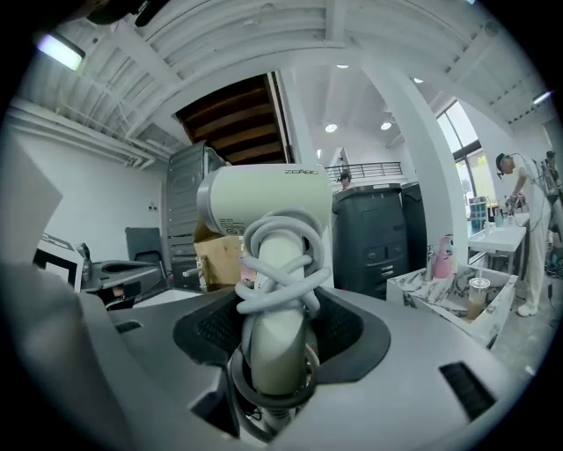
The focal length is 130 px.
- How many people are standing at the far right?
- There is one person standing at the far right.
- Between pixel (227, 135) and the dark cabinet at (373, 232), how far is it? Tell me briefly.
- It's about 208.2 cm.
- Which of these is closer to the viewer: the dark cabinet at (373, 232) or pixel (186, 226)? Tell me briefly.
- It looks like the dark cabinet at (373, 232) is nearer.
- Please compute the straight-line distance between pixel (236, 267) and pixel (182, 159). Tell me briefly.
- About 115.6 cm, straight-line.
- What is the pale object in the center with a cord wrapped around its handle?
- It is a hair dryer.
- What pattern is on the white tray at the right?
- Grey marble-like veining
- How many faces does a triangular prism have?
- A triangular prism has five faces.
